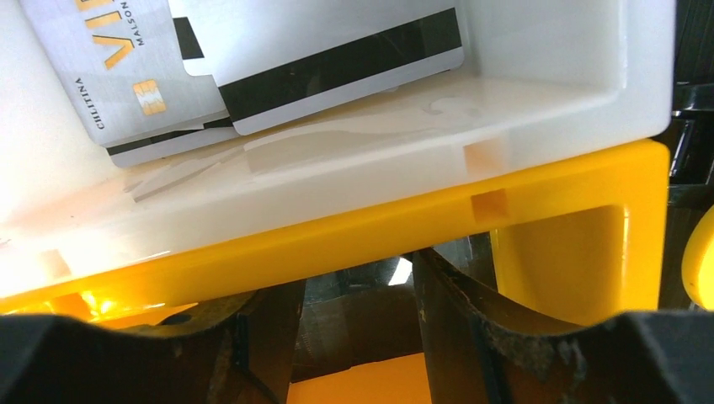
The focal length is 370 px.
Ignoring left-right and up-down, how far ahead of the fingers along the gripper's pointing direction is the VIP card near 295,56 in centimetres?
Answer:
About 3.8 cm.
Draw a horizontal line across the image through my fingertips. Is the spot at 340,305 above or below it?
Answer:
Below.
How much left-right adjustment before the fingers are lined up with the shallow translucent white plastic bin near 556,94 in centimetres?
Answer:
Right by 4.0 cm.
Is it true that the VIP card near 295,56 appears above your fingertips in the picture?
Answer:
Yes.
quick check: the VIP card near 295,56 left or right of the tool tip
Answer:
Left.
